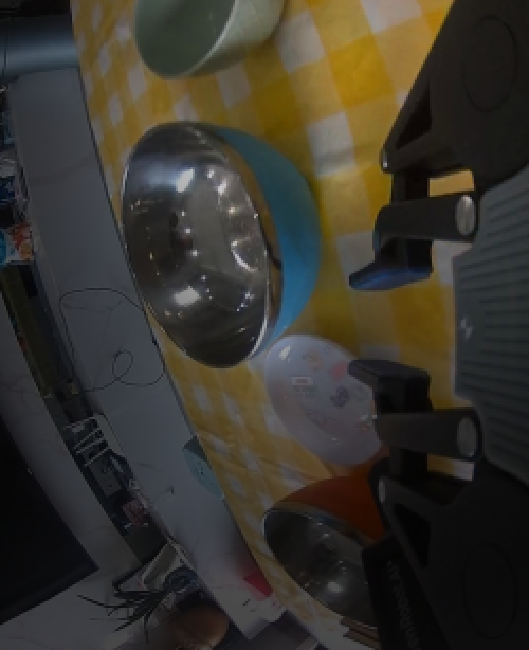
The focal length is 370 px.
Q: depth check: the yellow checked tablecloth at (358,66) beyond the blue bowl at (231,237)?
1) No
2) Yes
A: 1)
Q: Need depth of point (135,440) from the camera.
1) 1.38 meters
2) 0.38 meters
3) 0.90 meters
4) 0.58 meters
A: 1)
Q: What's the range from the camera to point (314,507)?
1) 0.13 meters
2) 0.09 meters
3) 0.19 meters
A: 3)
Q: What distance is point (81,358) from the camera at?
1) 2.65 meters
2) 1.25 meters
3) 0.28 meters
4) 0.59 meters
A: 2)
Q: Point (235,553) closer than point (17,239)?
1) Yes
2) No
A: 2)
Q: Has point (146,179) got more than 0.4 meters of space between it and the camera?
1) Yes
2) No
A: 2)
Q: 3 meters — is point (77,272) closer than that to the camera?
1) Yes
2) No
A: 1)
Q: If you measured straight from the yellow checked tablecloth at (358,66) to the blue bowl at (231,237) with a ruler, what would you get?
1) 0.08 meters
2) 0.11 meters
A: 2)
